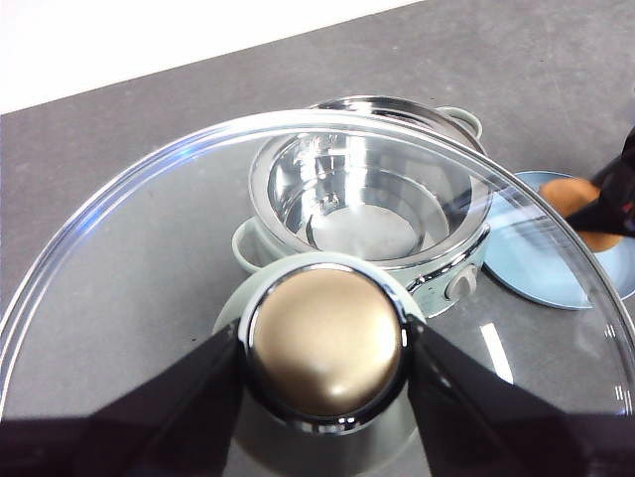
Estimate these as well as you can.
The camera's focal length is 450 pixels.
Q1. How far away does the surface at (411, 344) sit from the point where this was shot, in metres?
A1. Approx. 0.114 m

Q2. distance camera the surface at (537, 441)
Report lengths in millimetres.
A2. Approx. 62 mm

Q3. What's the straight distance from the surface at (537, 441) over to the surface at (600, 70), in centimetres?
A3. Approx. 87.1 cm

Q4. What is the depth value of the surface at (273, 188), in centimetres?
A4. Approx. 43.1 cm

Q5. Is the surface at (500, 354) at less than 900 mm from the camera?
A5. Yes

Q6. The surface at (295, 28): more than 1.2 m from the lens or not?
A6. No

